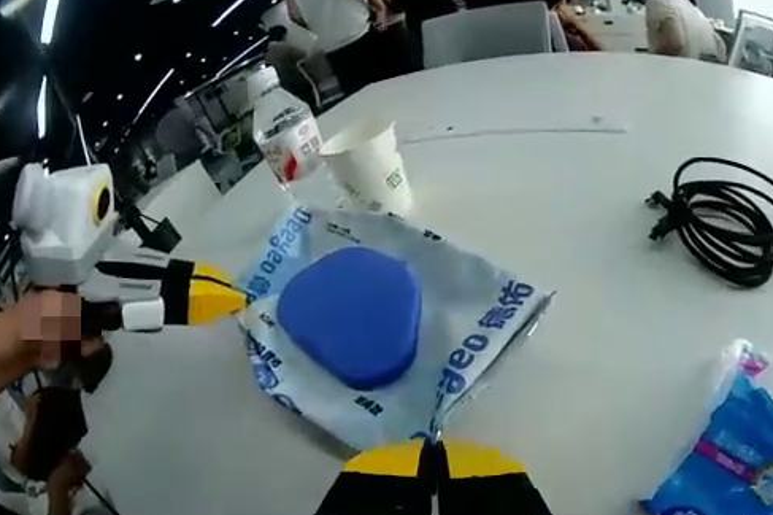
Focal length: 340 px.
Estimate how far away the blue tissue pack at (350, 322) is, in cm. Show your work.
Physical size ≈ 8.1 cm
Edges: (313, 360), (407, 265)
Size in pixels = √((407 - 313)² + (360 - 265)²) = 134 px
Depth = focal length · physical size / size in pixels = 340 · 8.1 / 134 = 20.6 cm
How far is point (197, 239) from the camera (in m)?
0.488
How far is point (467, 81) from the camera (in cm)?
63.8
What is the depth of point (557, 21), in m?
0.722
